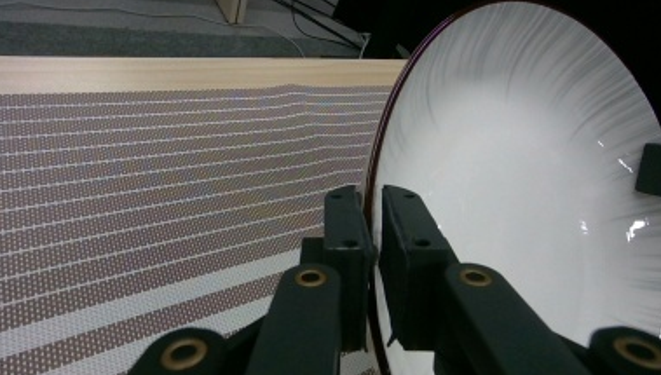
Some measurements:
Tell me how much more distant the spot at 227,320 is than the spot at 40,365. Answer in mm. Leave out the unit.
36
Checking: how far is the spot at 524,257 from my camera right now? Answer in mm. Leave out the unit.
180
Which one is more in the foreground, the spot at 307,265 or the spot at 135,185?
spot at 307,265
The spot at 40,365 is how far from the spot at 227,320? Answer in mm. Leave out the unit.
78
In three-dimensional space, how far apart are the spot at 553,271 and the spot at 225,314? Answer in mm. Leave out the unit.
168
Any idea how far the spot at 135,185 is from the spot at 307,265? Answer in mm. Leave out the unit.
191
